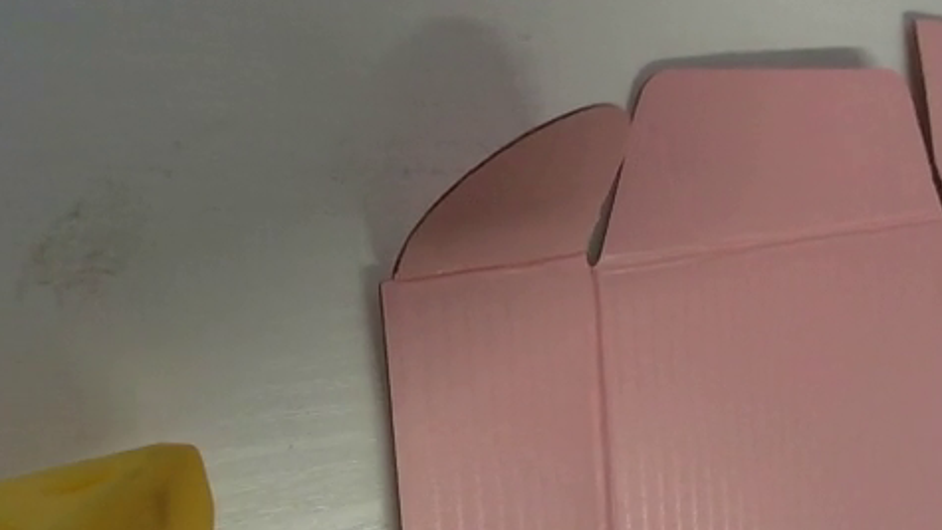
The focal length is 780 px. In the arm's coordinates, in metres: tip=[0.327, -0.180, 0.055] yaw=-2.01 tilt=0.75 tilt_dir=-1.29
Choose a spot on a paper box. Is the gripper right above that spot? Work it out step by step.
Paper box: pixel (691, 453)
Going straight down, the gripper lands at: (453, 413)
Error right in the picture ~ 0.051 m
Error up in the picture ~ -0.016 m
Picture right, in the arm's axes = (cos(yaw), sin(yaw)) = (cos(-2.01), sin(-2.01)) = (-0.425, -0.905)
Picture up, in the arm's axes = (-sin(yaw), cos(yaw)) = (0.905, -0.425)
Move = error right * picture right + error up * picture up = 0.051 * (-0.425, -0.905) + (-0.016) * (0.905, -0.425) = (-0.036, -0.039) m
Target = tip + move = (0.327, -0.180) + (-0.036, -0.039) = (0.291, -0.219) m
Length of the move = sqrt((-0.036)**2 + (-0.039)**2) = 0.053 m
Lined up (within 0.02 m)? 0.053 >= 0.02, so no
